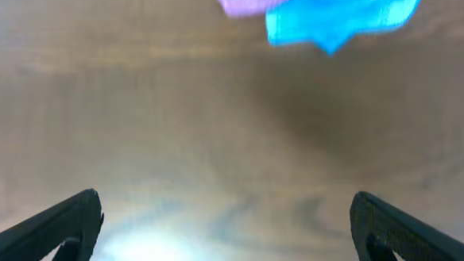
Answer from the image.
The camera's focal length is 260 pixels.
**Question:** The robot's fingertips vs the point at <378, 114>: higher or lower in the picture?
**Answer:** Lower.

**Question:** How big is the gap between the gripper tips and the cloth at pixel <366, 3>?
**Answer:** 322 mm.

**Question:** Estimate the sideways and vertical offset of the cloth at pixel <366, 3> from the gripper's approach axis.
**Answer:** Right by 171 mm / up by 68 mm.

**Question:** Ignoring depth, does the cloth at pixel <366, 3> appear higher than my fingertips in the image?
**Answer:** Yes.

